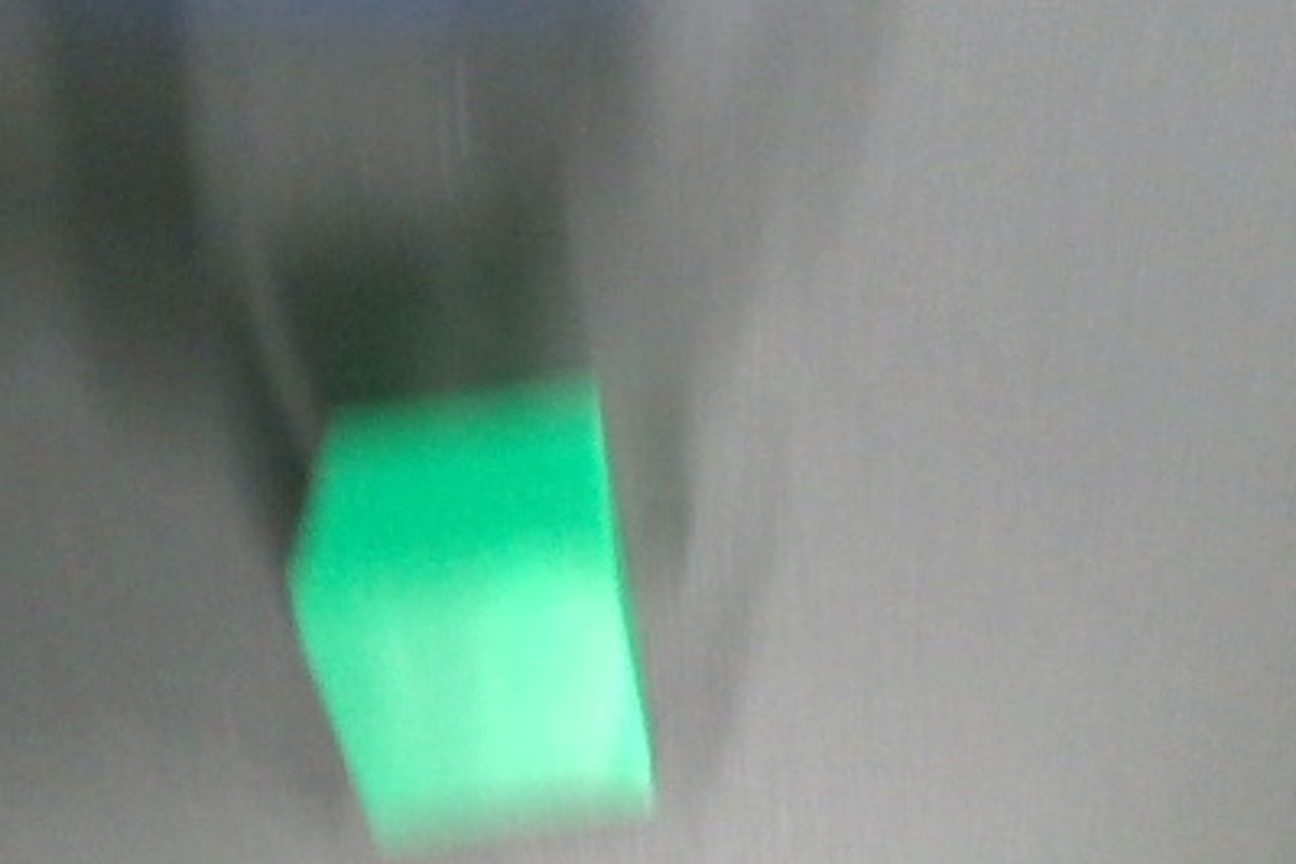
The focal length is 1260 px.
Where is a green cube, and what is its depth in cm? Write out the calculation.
Pixel: (462, 609)
Opposite edges: (303, 641), (624, 593)
Apparent size = sqrt((624 - 303)^2 + (641 - 593)^2) = 325 px
Real size ≈ 3.3 cm
Distance from the camera = focal length * real size / apparent size = 1260 * 3.3 / 325 = 12.8 cm
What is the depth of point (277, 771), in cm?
18.7
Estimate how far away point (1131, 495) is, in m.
0.168
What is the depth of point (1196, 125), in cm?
14.0
